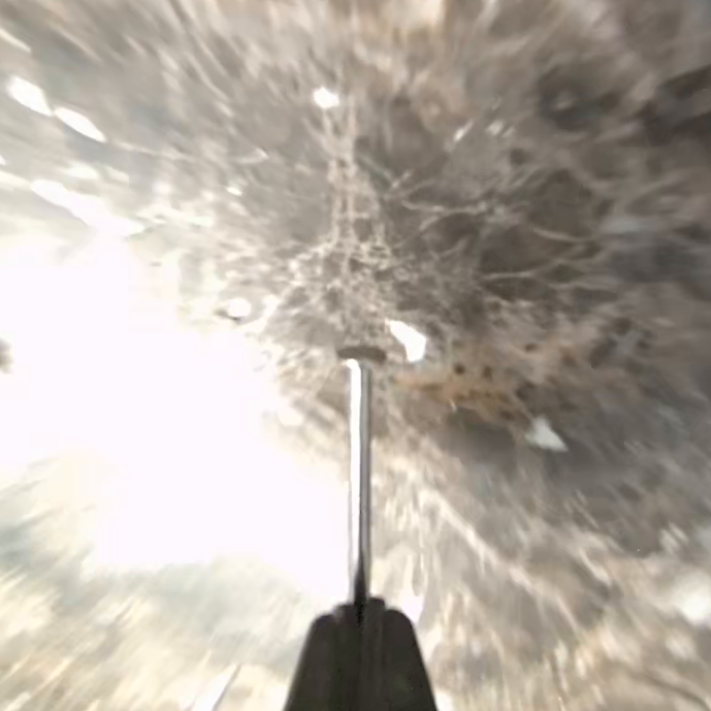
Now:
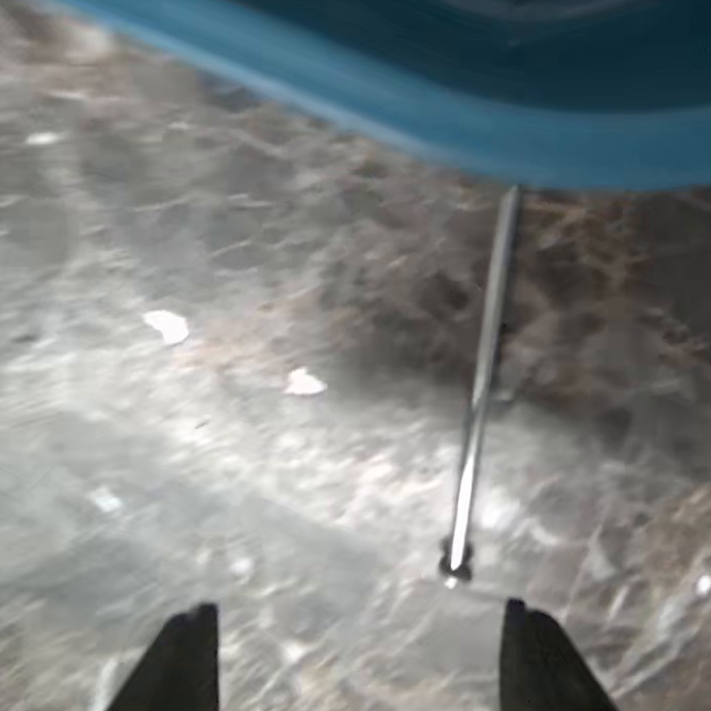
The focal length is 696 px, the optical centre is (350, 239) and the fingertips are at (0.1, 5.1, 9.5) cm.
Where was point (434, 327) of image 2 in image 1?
[706, 409]
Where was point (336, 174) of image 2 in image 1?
[655, 226]
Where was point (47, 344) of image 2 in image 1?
[256, 327]
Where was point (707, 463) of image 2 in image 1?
out of view
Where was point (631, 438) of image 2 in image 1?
out of view
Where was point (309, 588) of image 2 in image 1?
[475, 640]
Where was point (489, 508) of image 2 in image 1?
[698, 602]
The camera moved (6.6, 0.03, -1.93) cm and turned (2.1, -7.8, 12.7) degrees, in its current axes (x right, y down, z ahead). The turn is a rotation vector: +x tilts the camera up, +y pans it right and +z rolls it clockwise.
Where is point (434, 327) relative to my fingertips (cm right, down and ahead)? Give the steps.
Match in image 1: (706, 409)
Lens distortion: small
Corrected for the turn = (706, 409) rotated by (-2.1, 7.8, -12.7) degrees = (874, 351)
Shift in x = 874 - 434 = 440 px
Pixels from centre = 874 - 350 = 524 px
Depth = (focal length · move right - pixels from centre · move ahead) / shift = (696 · 6.6 - 524 · (-1.93)) / 440 = (4593.6 - (-1011.32)) / 440 = 5604.92 / 440 = 12.7 cm
Right of the camera = (x - centre x) · depth / focal length = (434 - 350) · 12.7 / 696 = 1.5 cm
Down from the camera = (y - centre y) · depth / focal length = (327 - 239) · 12.7 / 696 = 1.6 cm
From the fingertips = (right, down, depth) - fingertips = (1.5, 1.6, 12.7) - (0.1, 5.1, 9.5) = (1.4, -3.5, 3.2) cm
Is that point where the fingertips would close? no
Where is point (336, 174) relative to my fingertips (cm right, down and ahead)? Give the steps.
Match in image 1: (655, 226)
Lens distortion: small
Corrected for the turn = (655, 226) rotated by (-2.1, 7.8, -12.7) degrees = (766, 169)
Shift in x = 766 - 336 = 430 px
Pixels from centre = 766 - 350 = 416 px
Depth = (focal length · move right - pixels from centre · move ahead) / shift = (696 · 6.6 - 416 · (-1.93)) / 430 = (4593.6 - (-802.88)) / 430 = 5396.48 / 430 = 12.5 cm
Right of the camera = (x - centre x) · depth / focal length = (336 - 350) · 12.5 / 696 = -0.3 cm
Down from the camera = (y - centre y) · depth / focal length = (174 - 239) · 12.5 / 696 = -1.2 cm
From the fingertips = (right, down, depth) - fingertips = (-0.3, -1.2, 12.5) - (0.1, 5.1, 9.5) = (-0.4, -6.3, 3.0) cm
Is that point where the fingertips would close? no
